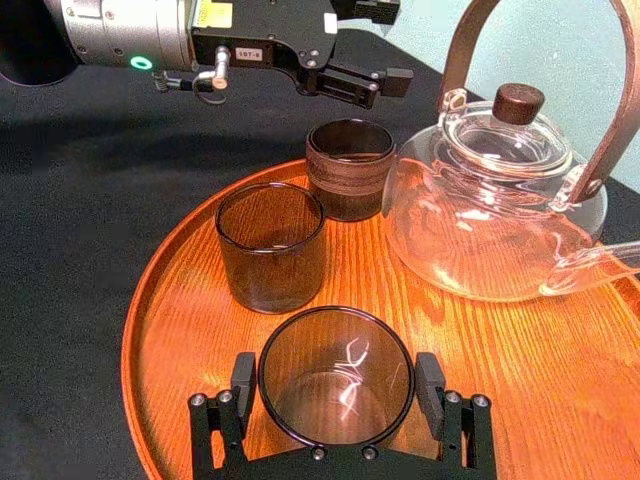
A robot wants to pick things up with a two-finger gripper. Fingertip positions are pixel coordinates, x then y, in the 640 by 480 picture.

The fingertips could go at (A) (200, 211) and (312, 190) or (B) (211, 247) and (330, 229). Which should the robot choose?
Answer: B

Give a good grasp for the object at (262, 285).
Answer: [[205, 256], [340, 241]]

